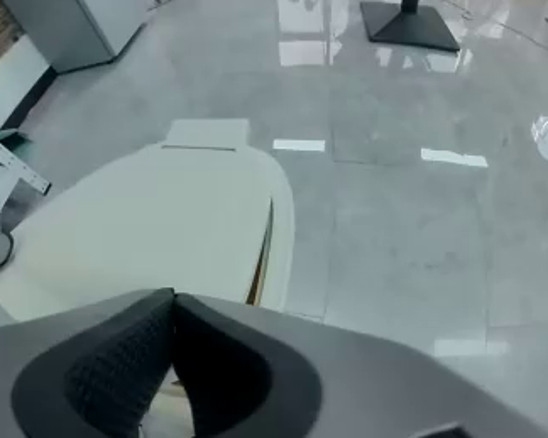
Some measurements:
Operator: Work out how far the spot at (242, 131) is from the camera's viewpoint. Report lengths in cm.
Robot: about 28.4 cm
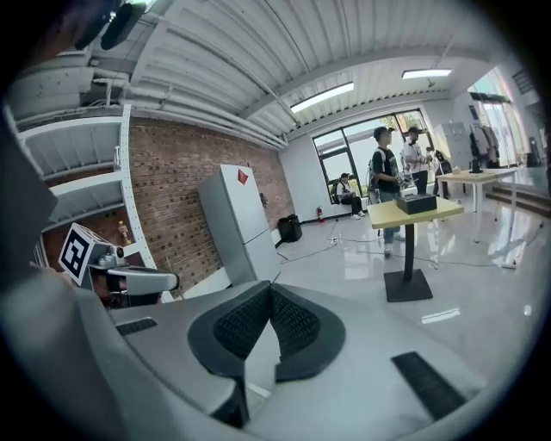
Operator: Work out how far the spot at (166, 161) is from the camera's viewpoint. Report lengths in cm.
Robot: about 119.6 cm
